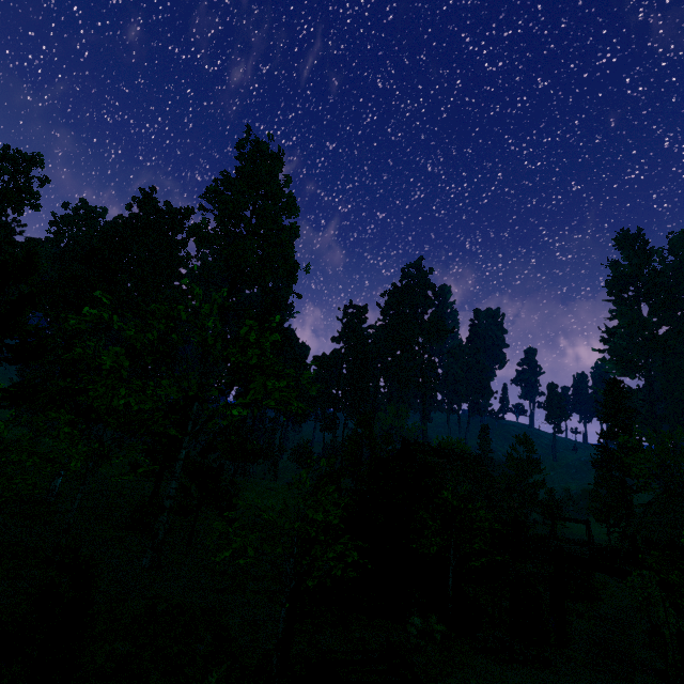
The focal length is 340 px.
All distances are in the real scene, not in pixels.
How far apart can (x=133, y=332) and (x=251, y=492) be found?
32.1 m

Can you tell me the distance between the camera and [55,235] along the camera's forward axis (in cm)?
5619

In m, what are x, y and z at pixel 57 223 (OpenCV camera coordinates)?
(-44.97, -18.65, 54.00)

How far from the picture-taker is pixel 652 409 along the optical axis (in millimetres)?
77438

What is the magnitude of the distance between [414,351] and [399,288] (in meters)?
14.8

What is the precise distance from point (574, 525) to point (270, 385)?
238ft

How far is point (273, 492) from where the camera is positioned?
139ft

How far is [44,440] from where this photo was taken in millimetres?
31906

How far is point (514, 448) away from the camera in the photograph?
55.1 metres

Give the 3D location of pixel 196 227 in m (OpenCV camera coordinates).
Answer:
(-20.34, -16.02, 47.69)

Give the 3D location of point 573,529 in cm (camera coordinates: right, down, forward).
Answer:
(3973, 3220, 5872)

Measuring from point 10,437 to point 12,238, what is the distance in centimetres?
2357

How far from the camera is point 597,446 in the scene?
170 ft

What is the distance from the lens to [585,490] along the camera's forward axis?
71.5 meters

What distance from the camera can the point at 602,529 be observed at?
60812mm

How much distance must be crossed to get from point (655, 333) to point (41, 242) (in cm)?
13721

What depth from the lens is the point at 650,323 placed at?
78.1 meters
